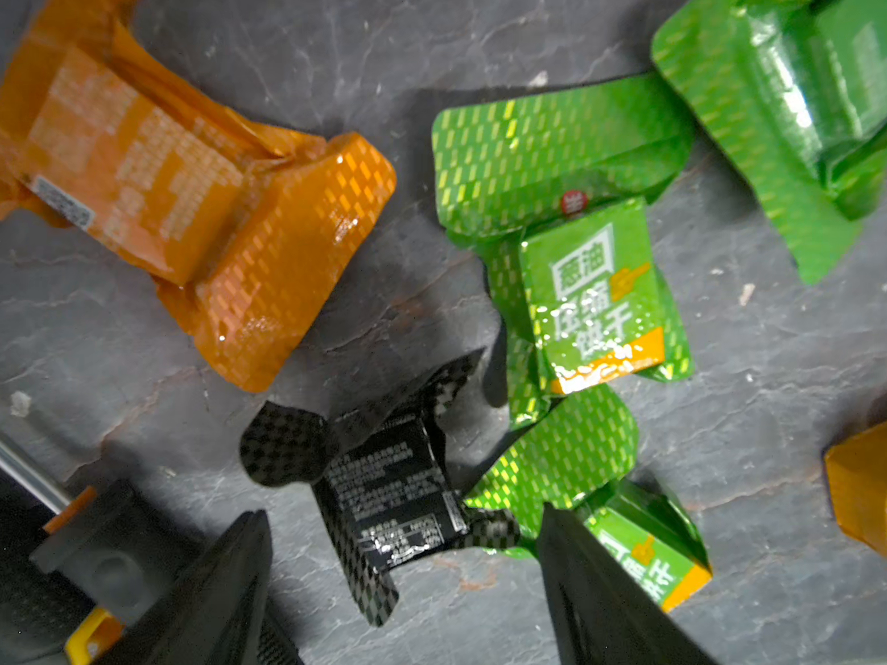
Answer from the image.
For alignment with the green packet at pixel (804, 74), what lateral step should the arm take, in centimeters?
right 9.9 cm
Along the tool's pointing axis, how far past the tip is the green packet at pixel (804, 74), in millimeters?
46 mm
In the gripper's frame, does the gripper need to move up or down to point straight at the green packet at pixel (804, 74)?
up
